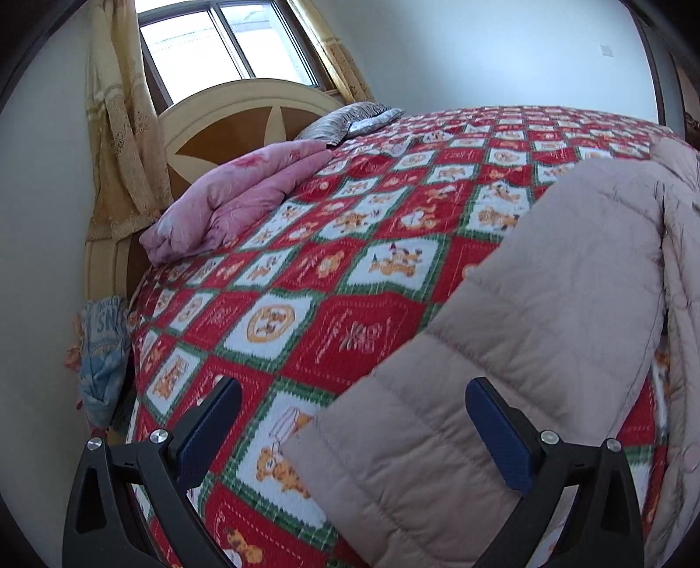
From the lens, point column 200, row 160 is about 87 centimetres away.
Of point column 286, row 367 and point column 367, row 281, the lower depth value goes to point column 286, row 367.
Going straight from point column 200, row 160 to point column 243, row 93 covers 43 centimetres.
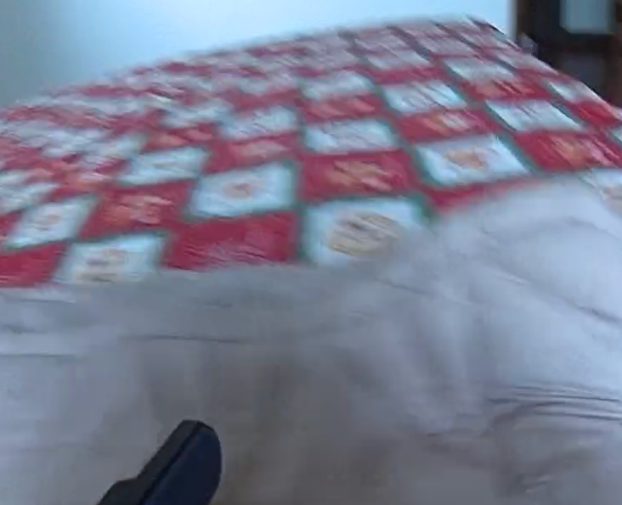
From the lens, point column 32, row 112 is about 109 centimetres away.
Of point column 414, row 2 and point column 464, row 29, the lower depth value goes to point column 464, row 29.
Going straight from point column 414, row 2 to point column 32, row 112 covers 152 centimetres.
